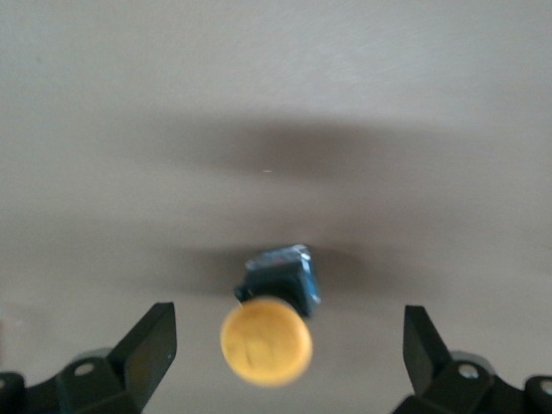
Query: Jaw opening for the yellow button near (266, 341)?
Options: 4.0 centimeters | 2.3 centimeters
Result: 4.0 centimeters
